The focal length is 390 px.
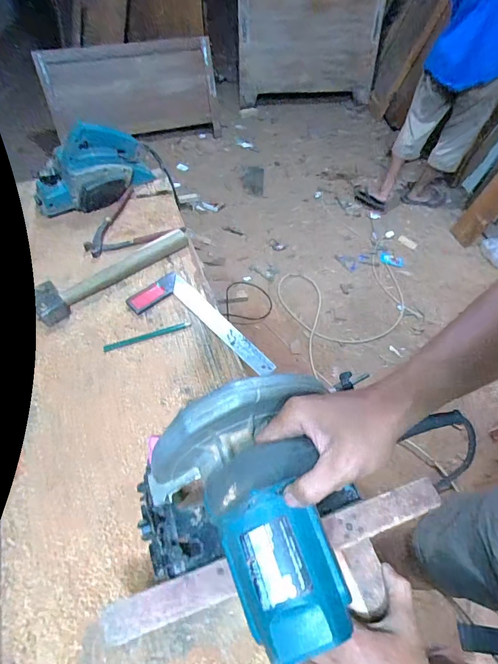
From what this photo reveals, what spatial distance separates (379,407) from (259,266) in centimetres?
164.5

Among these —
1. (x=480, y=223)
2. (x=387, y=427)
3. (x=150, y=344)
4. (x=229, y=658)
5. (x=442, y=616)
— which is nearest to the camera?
(x=387, y=427)

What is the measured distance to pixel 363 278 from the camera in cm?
188.4

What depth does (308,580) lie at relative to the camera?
31.9cm

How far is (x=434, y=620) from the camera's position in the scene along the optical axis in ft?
3.230

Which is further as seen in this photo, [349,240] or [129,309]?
[349,240]

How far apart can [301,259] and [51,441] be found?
5.125 ft

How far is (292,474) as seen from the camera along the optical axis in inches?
11.90

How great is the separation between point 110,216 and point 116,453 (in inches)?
22.71

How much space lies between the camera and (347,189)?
2.501m

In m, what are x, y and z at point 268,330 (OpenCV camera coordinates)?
(0.080, -0.008, 1.624)

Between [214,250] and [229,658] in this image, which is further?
[214,250]

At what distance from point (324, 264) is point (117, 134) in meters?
1.239

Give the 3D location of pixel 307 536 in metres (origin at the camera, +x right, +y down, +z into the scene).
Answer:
(0.052, 0.182, 0.344)

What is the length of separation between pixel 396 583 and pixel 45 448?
524 millimetres

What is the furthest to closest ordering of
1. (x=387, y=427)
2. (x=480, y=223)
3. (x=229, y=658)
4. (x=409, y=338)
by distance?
(x=480, y=223)
(x=409, y=338)
(x=229, y=658)
(x=387, y=427)

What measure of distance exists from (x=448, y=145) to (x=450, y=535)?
2119mm

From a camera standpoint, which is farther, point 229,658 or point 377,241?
point 377,241

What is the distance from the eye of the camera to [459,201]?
241.2 centimetres

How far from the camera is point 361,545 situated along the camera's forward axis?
1.453 feet

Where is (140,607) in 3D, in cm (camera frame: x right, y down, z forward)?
(-11.1, 28.3, 39.7)

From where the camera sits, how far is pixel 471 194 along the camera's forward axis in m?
2.433

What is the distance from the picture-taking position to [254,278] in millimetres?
1845
